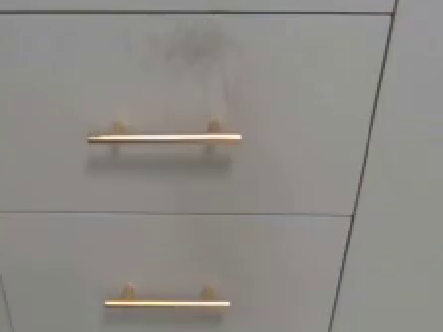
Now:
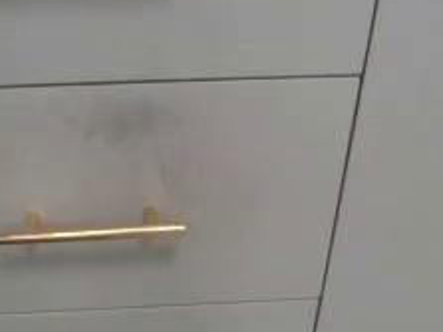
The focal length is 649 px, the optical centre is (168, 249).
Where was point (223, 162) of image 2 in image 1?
[275, 84]
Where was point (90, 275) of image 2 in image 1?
[160, 181]
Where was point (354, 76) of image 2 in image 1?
[386, 14]
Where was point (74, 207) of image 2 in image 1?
[152, 118]
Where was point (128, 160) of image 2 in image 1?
[198, 78]
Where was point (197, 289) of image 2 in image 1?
[247, 200]
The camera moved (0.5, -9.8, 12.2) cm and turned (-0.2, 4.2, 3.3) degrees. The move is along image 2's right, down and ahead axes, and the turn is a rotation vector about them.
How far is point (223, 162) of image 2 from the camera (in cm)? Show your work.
In image 1: (275, 84)
Lens distortion: small
With the camera's turn undone = (275, 84) rotated by (0.2, -4.2, -3.3) degrees = (217, 79)
Disparity in y = 79 - 162 = -83 px
Pixels from centre = 79 - 249 = -170 px
Depth = (focal length × move down - pixels from centre × move ahead) / disparity = (649 × (-9.8) - (-170) × 12.2) / (-83) = (-6360.2 - (-2074)) / (-83) = -4286.2 / (-83) = 51.6 cm
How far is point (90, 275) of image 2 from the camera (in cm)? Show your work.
In image 1: (160, 181)
Lens distortion: small
With the camera's turn undone = (160, 181) rotated by (0.2, -4.2, -3.3) degrees = (108, 180)
Disparity in y = 180 - 275 = -95 px
Pixels from centre = 180 - 249 = -69 px
Depth = (focal length × move down - pixels from centre × move ahead) / disparity = (649 × (-9.8) - (-69) × 12.2) / (-95) = (-6360.2 - (-841.8)) / (-95) = -5518.4 / (-95) = 58.1 cm
